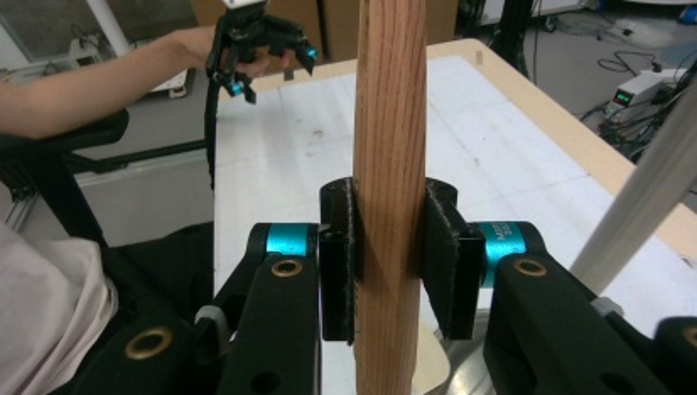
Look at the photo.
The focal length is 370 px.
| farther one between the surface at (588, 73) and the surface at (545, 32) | the surface at (545, 32) |
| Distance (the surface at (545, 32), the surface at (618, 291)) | 233 cm |
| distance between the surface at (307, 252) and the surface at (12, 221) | 189 cm |
